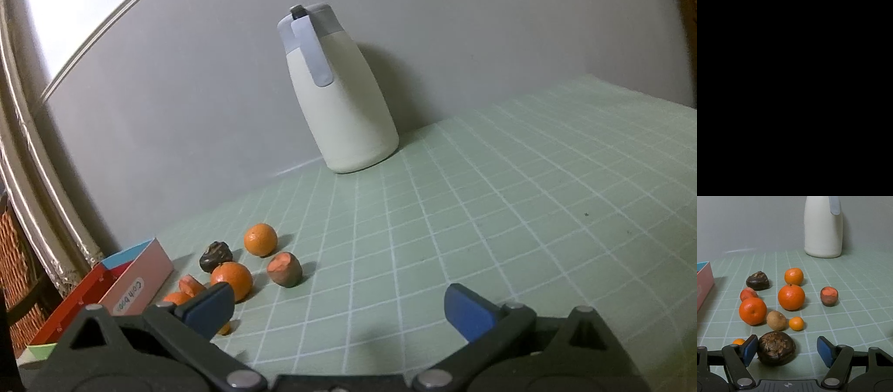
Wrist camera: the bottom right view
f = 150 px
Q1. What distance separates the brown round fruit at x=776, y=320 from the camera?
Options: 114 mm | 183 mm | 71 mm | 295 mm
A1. 183 mm

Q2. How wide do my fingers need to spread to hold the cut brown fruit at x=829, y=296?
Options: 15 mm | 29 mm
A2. 29 mm

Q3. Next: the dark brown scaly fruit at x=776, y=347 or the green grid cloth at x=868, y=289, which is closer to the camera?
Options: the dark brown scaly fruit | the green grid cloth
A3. the dark brown scaly fruit

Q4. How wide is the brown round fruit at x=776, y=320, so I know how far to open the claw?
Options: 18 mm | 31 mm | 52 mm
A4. 31 mm

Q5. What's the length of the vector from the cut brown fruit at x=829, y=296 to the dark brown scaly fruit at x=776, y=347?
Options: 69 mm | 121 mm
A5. 121 mm

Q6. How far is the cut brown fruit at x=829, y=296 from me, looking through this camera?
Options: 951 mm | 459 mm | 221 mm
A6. 221 mm

